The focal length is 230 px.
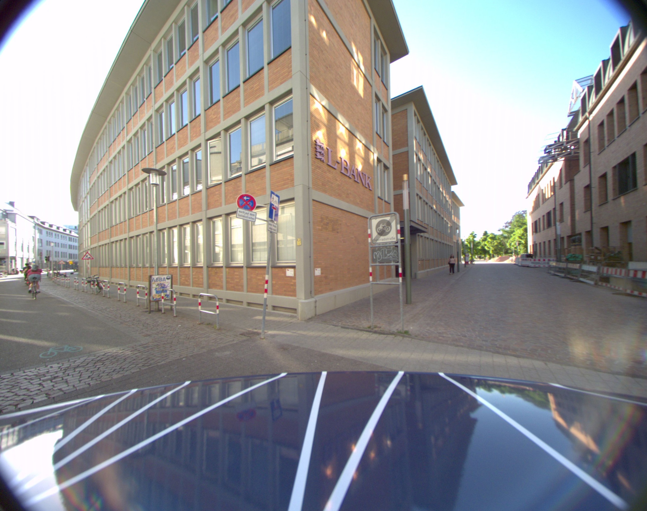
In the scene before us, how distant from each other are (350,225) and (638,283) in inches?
446

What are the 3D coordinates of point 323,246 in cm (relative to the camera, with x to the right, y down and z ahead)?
(-4, -37, 723)

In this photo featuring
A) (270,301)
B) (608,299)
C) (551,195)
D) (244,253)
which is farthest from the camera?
(551,195)

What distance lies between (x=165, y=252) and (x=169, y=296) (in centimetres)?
488

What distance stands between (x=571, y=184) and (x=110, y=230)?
41896mm

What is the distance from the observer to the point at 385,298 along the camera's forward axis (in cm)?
969

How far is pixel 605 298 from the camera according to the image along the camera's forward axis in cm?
852

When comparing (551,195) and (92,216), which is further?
(551,195)

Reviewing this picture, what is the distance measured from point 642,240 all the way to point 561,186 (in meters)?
17.2

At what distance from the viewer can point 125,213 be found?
1600 cm

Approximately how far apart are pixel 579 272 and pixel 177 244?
2139 cm

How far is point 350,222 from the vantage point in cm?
868

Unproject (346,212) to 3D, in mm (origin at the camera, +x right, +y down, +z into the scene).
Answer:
(791, -1666, 8374)

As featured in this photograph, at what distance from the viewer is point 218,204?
28.5 ft

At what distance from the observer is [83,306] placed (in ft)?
31.8

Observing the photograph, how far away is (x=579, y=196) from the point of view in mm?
20384

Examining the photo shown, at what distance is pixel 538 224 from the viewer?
1421 inches

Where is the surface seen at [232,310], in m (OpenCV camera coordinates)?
(-3.30, 1.87, 8.12)

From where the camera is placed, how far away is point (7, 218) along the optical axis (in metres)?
55.5

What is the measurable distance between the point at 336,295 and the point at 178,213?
845 centimetres

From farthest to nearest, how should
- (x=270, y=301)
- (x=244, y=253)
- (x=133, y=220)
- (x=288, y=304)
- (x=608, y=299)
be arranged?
(x=133, y=220) > (x=608, y=299) > (x=244, y=253) > (x=270, y=301) > (x=288, y=304)

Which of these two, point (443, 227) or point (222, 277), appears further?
point (443, 227)

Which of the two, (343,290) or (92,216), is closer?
(343,290)
